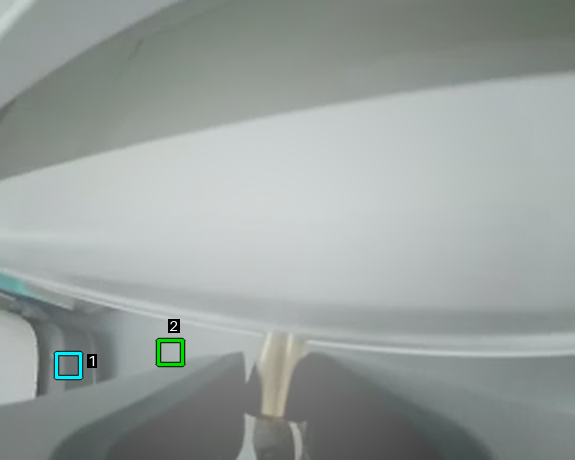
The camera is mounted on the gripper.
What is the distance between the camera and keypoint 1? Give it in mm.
816 millimeters.
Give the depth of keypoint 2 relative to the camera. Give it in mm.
Looks like 818 millimeters.
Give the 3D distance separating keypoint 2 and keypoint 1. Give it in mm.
The distance is about 333 millimeters.
